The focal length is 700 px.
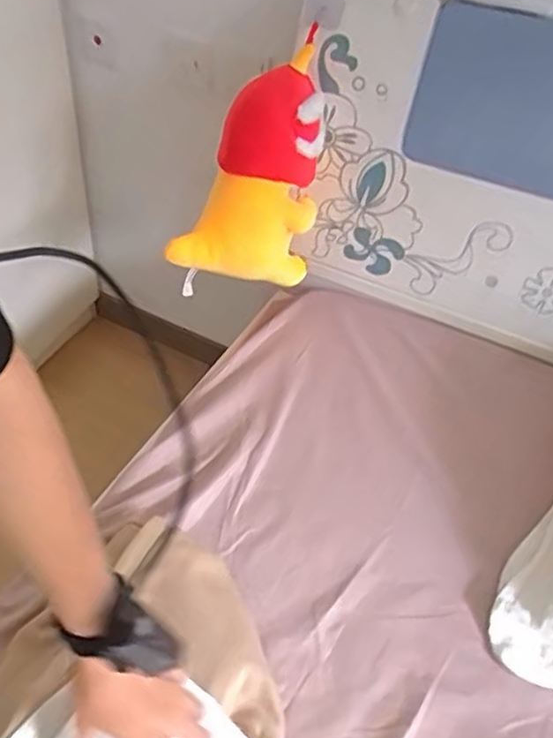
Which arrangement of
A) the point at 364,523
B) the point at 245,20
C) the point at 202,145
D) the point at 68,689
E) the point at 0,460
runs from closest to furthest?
the point at 0,460 → the point at 68,689 → the point at 364,523 → the point at 245,20 → the point at 202,145

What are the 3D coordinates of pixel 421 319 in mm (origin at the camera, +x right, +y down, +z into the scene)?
(225, -82, 1157)

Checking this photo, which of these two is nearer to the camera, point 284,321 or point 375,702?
point 375,702

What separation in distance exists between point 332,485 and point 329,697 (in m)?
0.254

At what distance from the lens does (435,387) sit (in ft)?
3.809

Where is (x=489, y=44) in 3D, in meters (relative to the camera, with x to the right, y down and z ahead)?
(0.290, -0.452, 0.999)

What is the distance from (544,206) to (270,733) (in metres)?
0.732

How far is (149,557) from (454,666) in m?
0.360

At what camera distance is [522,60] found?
1.008 meters

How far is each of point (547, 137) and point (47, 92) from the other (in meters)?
0.946

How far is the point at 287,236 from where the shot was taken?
107.8 cm

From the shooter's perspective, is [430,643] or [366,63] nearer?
[430,643]

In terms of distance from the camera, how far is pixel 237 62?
1.135 metres

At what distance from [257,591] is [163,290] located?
0.965 m

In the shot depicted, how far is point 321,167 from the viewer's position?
109.3 centimetres

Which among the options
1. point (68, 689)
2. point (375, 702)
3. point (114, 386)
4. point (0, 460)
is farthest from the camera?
point (114, 386)

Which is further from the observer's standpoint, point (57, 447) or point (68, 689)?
point (68, 689)

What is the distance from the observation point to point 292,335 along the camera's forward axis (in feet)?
3.574

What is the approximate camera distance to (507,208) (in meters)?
0.995

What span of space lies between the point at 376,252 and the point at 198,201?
427 millimetres

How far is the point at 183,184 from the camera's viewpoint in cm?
137.2

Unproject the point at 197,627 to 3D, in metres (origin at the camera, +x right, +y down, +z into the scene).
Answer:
(-0.084, 0.263, 0.726)

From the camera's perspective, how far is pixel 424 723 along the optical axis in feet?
2.559
